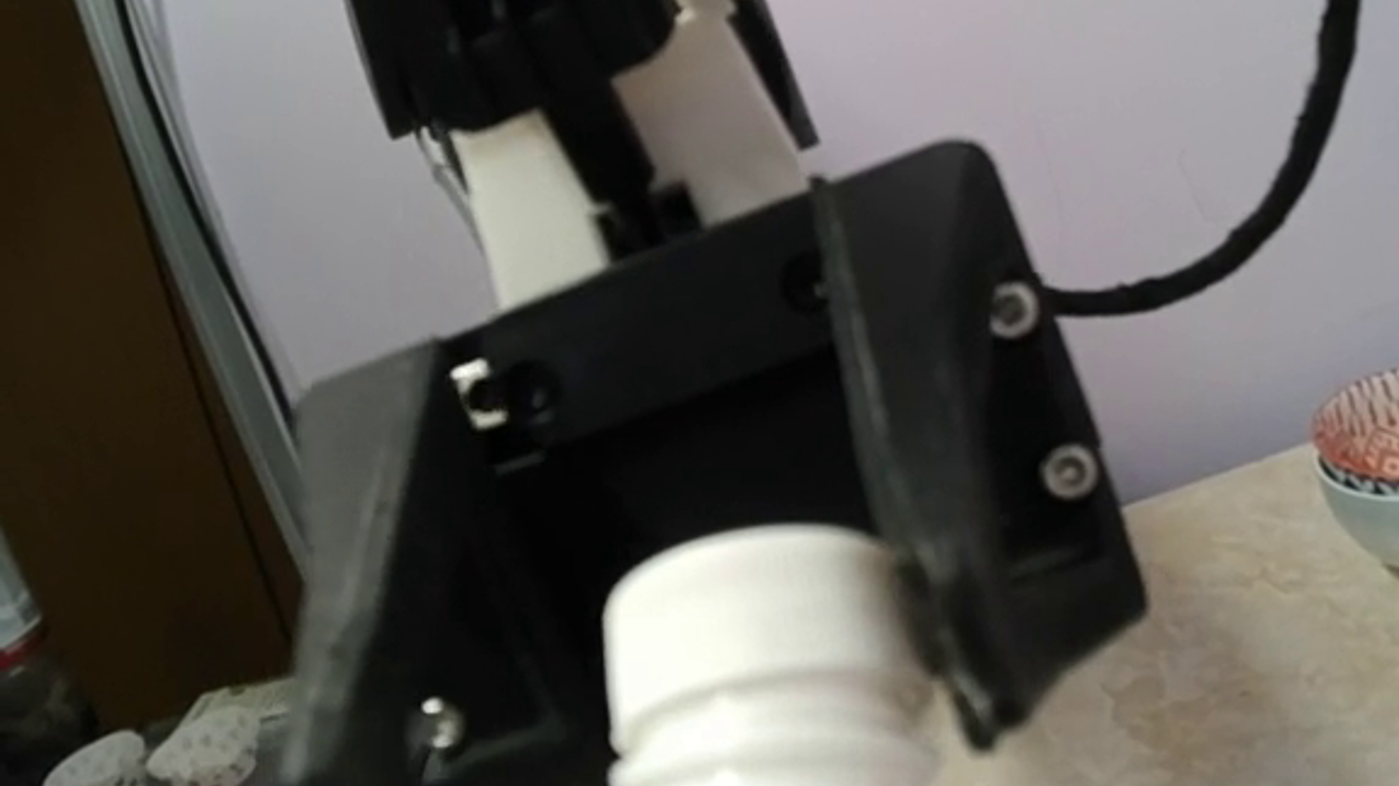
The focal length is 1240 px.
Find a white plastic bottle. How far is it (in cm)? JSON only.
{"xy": [765, 682], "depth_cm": 8.4}
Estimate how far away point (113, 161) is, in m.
0.72
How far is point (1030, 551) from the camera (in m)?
0.15
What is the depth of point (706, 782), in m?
0.08
